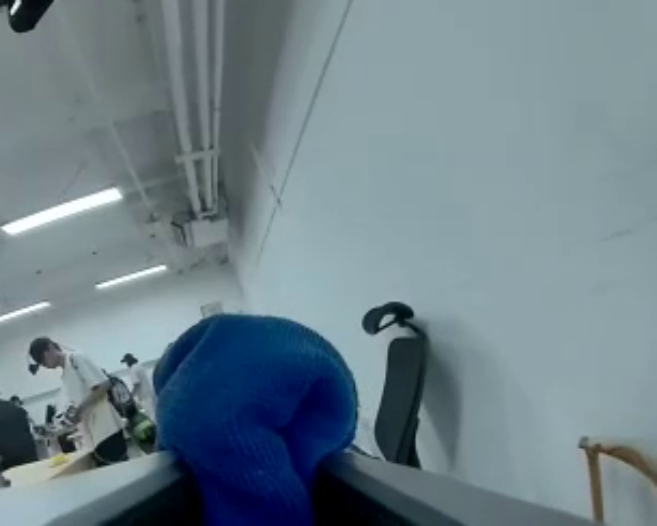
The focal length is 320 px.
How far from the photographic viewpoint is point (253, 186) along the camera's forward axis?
3073mm

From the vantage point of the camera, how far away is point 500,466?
103.6 centimetres

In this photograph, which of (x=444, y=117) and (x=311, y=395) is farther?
(x=444, y=117)

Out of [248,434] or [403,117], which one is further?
[403,117]

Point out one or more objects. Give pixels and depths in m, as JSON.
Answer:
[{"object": "cloth", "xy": [248, 496], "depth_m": 0.073}]

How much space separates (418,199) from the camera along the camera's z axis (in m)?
1.170

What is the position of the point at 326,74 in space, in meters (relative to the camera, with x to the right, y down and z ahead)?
(0.013, -0.873, 1.431)

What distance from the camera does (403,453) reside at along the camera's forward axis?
1.047 meters

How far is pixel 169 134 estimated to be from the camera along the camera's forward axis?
3.189 m

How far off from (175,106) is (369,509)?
94.32 inches

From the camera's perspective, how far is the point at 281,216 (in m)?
2.611

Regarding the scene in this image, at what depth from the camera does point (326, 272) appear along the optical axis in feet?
7.008

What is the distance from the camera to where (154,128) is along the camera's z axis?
118.87 inches

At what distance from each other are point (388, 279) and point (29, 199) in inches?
158.30

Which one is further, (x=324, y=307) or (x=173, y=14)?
(x=324, y=307)

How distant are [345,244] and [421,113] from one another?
2.907ft

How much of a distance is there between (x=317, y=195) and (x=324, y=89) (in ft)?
2.010

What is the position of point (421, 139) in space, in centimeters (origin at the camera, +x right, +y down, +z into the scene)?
(31.2, -41.0, 107.0)
